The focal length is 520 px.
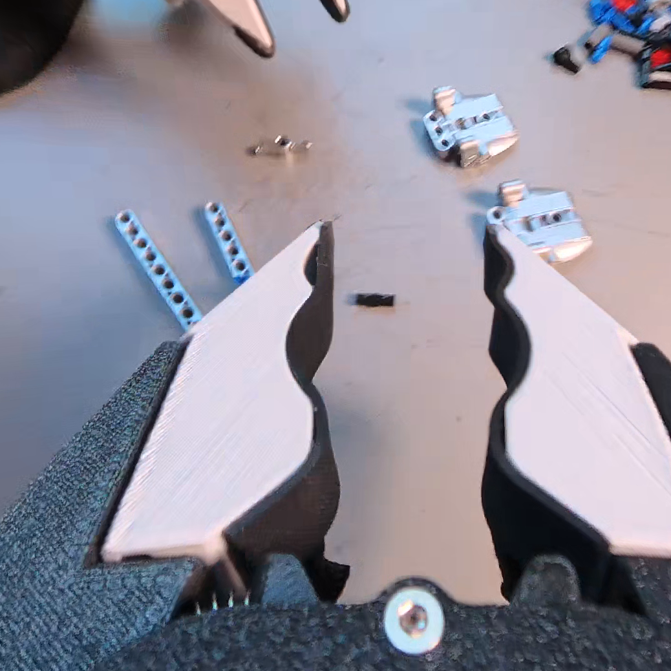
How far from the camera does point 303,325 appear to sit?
0.337 feet

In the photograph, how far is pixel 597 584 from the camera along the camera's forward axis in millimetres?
64

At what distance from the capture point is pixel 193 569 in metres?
0.07

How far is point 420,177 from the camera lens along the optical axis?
0.23m

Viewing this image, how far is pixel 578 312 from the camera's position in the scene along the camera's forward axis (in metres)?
0.10

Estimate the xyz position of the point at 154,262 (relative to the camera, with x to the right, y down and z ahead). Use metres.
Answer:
(-0.070, -0.033, 0.225)

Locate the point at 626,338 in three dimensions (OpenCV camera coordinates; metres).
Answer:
(0.054, 0.000, 0.089)

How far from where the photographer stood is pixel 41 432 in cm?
21.4

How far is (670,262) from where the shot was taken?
0.651ft

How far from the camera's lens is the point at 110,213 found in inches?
9.71

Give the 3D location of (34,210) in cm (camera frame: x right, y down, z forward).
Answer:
(-13.0, -5.9, 25.3)

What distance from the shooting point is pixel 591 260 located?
204 mm
